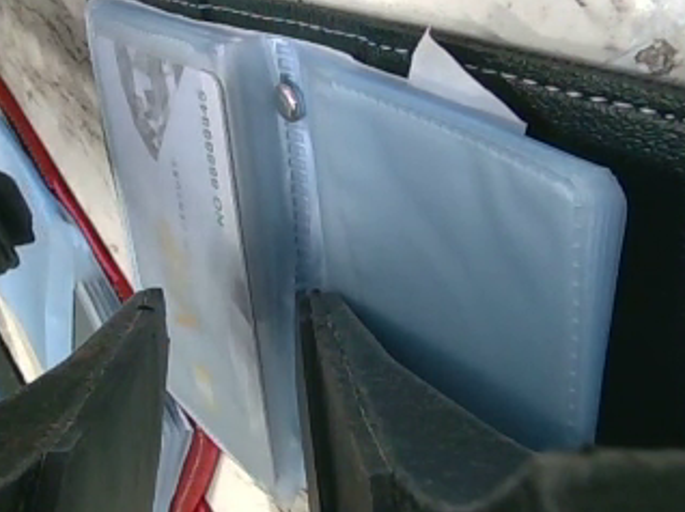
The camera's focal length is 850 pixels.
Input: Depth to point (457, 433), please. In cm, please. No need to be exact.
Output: 9 centimeters.
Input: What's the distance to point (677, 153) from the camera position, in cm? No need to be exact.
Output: 8 centimeters.
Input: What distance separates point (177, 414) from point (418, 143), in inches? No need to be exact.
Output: 6 inches.
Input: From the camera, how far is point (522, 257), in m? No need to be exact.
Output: 0.09 meters.
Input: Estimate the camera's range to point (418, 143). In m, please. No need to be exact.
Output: 0.10 meters.
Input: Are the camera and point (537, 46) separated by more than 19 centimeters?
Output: Nope.
